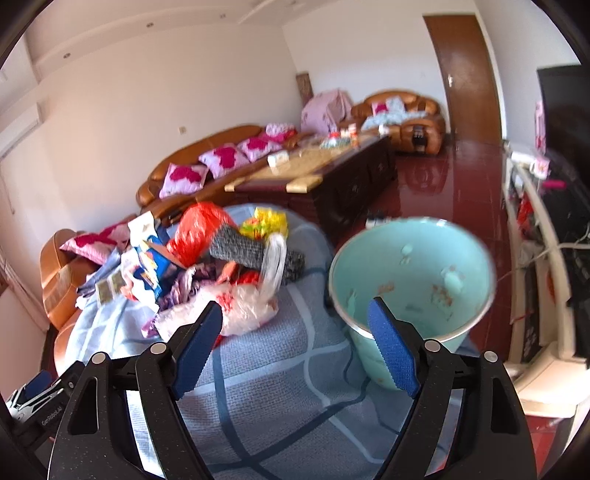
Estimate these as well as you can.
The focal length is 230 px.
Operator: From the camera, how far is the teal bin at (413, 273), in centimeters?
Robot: 36.5cm.
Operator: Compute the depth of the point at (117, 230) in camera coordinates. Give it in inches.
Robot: 62.5in.
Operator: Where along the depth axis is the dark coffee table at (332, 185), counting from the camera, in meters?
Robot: 1.230m.
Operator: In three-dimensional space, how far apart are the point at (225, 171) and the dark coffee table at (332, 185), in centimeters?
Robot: 153.2cm.
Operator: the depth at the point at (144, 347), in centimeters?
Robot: 24.6cm.
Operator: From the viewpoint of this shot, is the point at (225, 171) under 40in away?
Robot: No.
